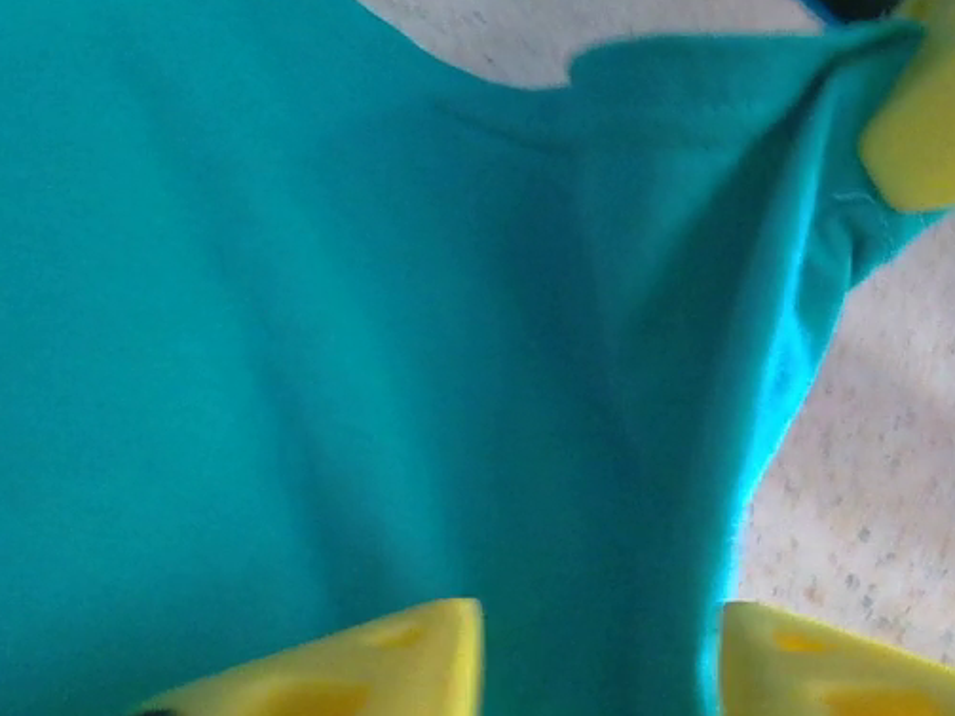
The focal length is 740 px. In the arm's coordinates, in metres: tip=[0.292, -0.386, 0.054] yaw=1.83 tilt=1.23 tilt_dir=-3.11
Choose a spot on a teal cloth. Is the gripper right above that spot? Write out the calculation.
Teal cloth: pixel (365, 331)
Going straight down, the gripper lands at: (471, 712)
Gap right in the picture ≈ -0.032 m
Gap up in the picture ≈ 0.066 m
Picture right, in the arm's axes = (cos(yaw), sin(yaw)) = (cos(1.83), sin(1.83)) = (-0.256, 0.967)
Picture up, in the arm's axes = (-sin(yaw), cos(yaw)) = (-0.967, -0.256)
Move = gap right × picture right + gap up × picture up = -0.032 × (-0.256, 0.967) + 0.066 × (-0.967, -0.256) = (-0.056, -0.048) m
Target = tip + move = (0.292, -0.386) + (-0.056, -0.048) = (0.236, -0.434) m
Length of the move = √((-0.056)² + (-0.048)²) = 0.074 m
Lined up (within 0.02 m)? 0.074 ≥ 0.02, so no
